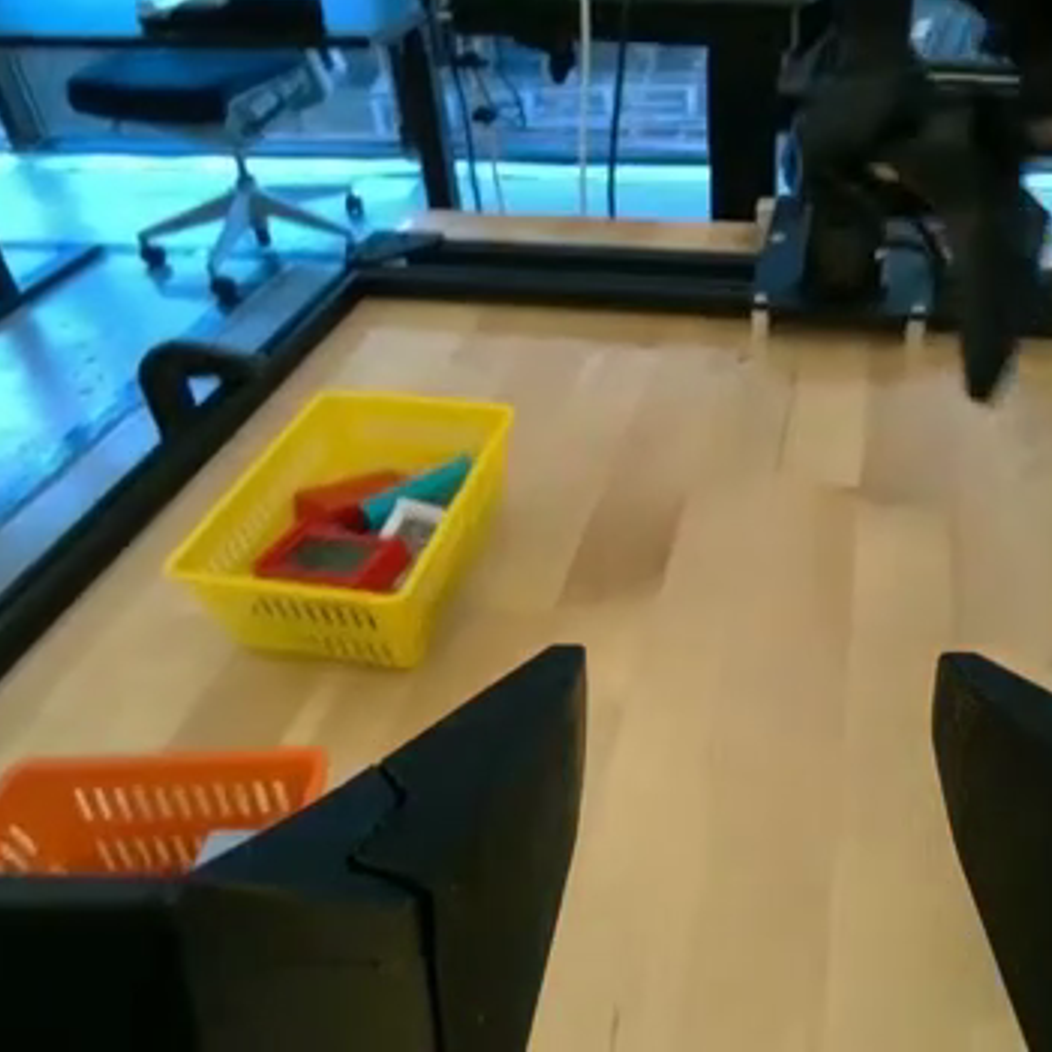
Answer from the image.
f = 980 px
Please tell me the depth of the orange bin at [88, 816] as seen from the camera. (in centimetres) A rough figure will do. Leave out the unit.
34
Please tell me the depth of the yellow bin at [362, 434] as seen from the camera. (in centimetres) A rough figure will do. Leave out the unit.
53
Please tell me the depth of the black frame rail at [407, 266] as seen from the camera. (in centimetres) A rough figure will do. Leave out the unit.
76
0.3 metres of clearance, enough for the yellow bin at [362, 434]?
Yep
